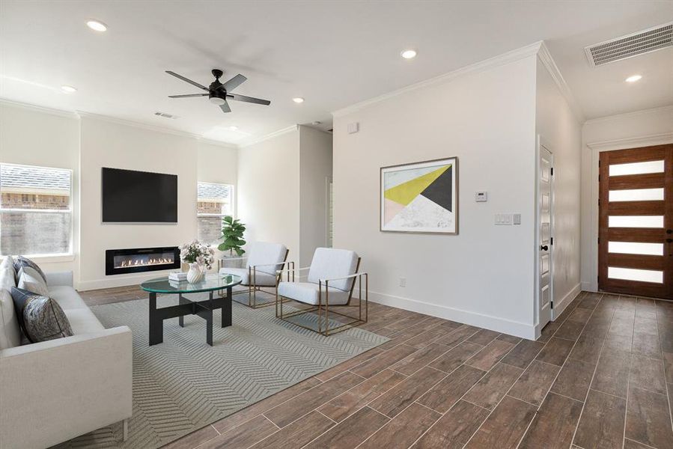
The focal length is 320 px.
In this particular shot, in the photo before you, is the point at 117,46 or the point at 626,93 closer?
the point at 117,46

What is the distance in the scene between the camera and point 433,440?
1784 millimetres

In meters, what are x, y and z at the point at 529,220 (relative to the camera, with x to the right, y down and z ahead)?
(2.00, -0.04, 3.28)

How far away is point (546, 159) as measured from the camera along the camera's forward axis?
3643 millimetres

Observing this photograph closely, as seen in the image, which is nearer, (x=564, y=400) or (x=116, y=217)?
(x=564, y=400)

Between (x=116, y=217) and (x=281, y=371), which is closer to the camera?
(x=281, y=371)

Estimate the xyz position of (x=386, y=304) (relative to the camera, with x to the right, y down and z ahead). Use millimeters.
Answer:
(719, 1153, 4543)

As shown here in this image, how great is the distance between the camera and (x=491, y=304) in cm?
357

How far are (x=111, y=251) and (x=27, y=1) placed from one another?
4.17 meters

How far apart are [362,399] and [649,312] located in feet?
15.0

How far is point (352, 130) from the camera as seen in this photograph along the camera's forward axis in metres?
5.02

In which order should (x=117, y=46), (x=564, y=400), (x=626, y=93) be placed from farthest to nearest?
(x=626, y=93), (x=117, y=46), (x=564, y=400)

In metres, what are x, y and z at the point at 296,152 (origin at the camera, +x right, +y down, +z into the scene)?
(-0.77, -1.40, 6.14)

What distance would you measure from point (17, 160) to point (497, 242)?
7115mm

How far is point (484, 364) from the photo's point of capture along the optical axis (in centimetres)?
272

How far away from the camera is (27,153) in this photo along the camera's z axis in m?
5.11

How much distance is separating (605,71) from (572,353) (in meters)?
3.29

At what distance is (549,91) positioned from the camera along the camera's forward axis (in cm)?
369

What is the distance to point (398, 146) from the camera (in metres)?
4.41

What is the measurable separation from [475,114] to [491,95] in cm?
24

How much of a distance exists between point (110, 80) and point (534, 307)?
5.81 meters

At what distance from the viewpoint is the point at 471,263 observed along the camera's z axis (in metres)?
3.72

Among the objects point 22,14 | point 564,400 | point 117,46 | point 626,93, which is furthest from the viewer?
point 626,93
